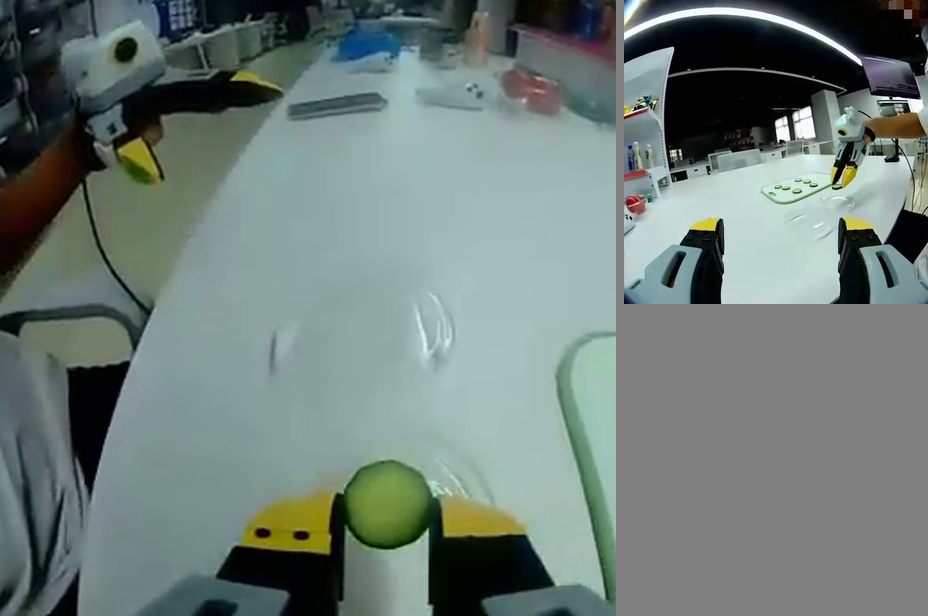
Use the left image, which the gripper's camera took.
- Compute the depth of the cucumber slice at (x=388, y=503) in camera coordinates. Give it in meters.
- 0.107 meters
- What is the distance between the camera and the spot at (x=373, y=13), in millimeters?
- 4809 millimeters
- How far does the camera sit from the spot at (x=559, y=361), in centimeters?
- 19.5 centimeters
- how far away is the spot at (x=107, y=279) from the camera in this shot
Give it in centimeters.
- 44.3 centimeters
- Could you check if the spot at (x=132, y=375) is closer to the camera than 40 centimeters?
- Yep
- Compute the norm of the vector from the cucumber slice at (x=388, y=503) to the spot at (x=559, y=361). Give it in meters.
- 0.159 meters
